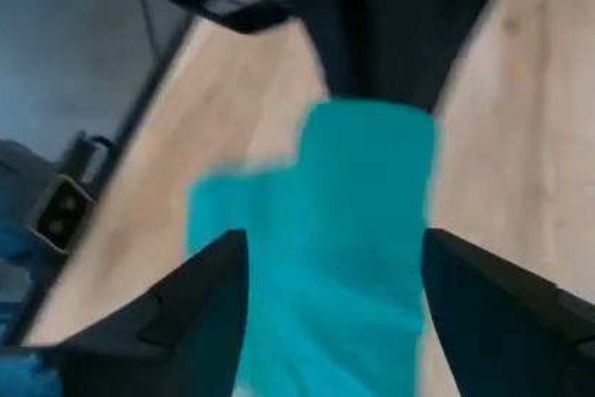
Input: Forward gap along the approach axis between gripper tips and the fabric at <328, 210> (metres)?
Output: 0.033 metres
